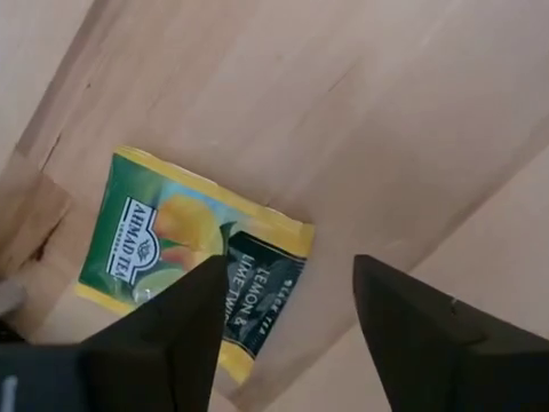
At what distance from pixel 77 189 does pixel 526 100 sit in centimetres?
15.6

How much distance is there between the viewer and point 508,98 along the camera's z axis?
11.5 centimetres

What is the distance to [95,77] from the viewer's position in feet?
0.42

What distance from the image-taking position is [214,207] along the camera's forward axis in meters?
0.13

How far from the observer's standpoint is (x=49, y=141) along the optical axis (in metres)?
0.14

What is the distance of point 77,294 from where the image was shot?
0.15m

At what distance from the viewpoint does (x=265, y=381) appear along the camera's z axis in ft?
0.49

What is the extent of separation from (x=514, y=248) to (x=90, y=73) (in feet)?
0.51

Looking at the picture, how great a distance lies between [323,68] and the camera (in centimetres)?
11.9

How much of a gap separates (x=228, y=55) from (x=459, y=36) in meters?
0.07

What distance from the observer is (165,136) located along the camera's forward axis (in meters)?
0.13

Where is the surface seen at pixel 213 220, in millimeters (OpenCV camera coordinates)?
(-22, 5, 131)

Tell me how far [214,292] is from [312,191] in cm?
5.7

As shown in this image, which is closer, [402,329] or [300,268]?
[402,329]

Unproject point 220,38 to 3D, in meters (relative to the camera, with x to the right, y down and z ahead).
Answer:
(-0.018, -0.055, 0.120)

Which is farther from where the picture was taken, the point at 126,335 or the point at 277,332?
the point at 277,332

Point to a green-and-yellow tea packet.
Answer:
(189, 258)

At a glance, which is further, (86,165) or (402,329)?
(86,165)
